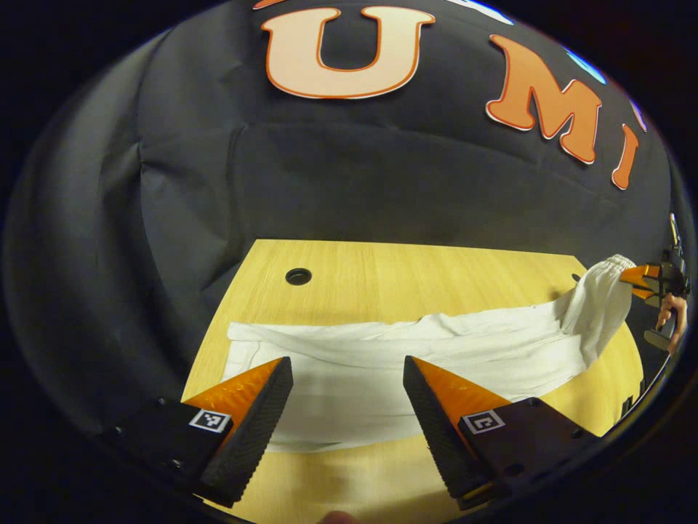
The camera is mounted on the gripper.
* **farther of the trousers @ 392,364 and the pale wood-grain counter @ 392,276:** The pale wood-grain counter
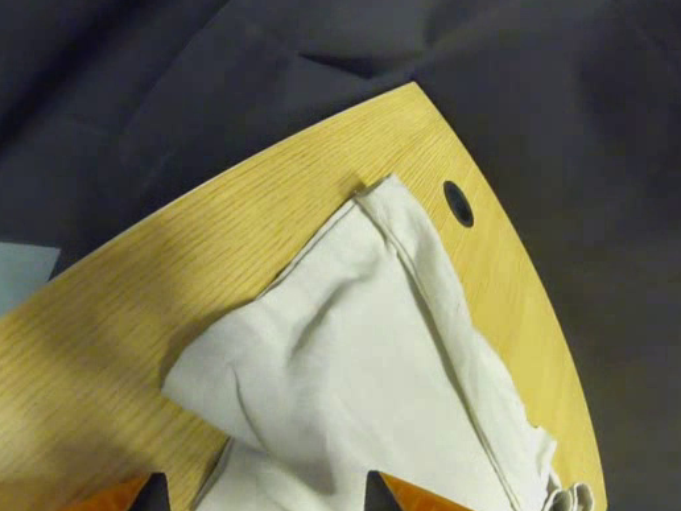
* **farther of the wooden table @ 56,398 and pixel 520,144:** Pixel 520,144
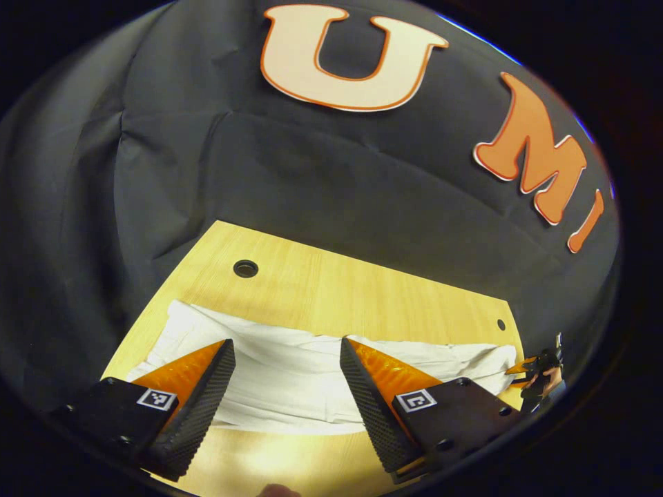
* **farther of the wooden table @ 344,289 and the white trousers @ 296,373:** The wooden table
